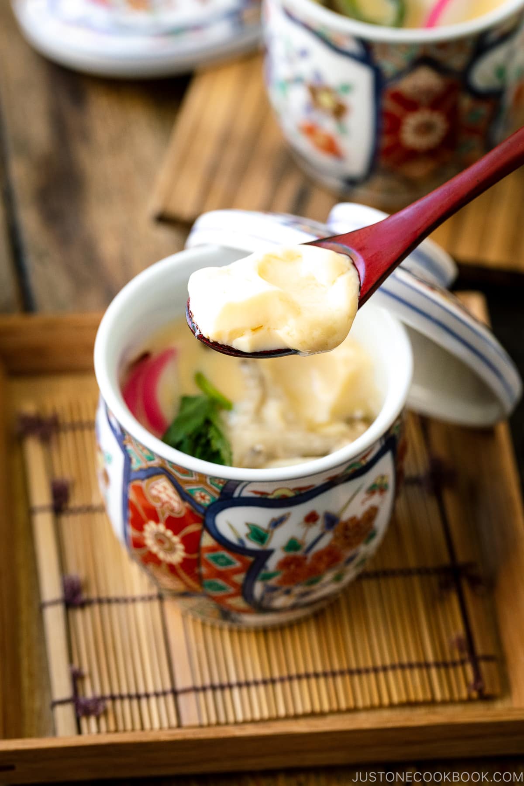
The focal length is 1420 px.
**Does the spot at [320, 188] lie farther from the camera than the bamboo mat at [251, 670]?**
Yes

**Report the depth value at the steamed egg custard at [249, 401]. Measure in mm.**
355 millimetres

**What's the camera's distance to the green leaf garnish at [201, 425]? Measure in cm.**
34.9 centimetres

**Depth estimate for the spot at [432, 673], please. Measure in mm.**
368 millimetres

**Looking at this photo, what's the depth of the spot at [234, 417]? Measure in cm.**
35.3 centimetres

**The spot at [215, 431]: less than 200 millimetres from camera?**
No

